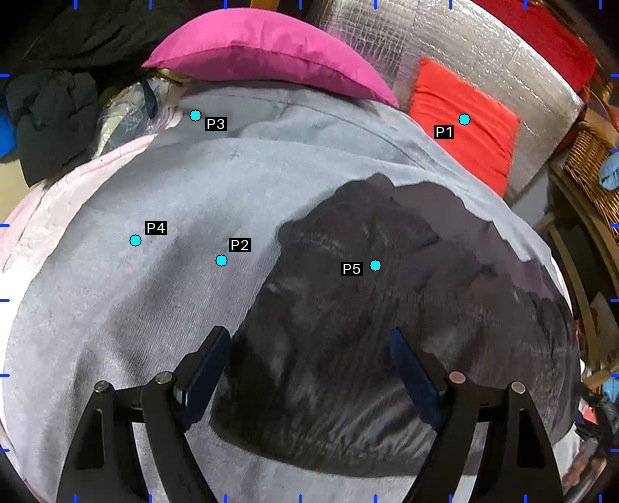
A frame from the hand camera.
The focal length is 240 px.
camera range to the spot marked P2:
8 in
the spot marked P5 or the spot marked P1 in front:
the spot marked P5
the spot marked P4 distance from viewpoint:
7 in
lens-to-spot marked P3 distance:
13 in
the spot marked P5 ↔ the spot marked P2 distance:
5 in
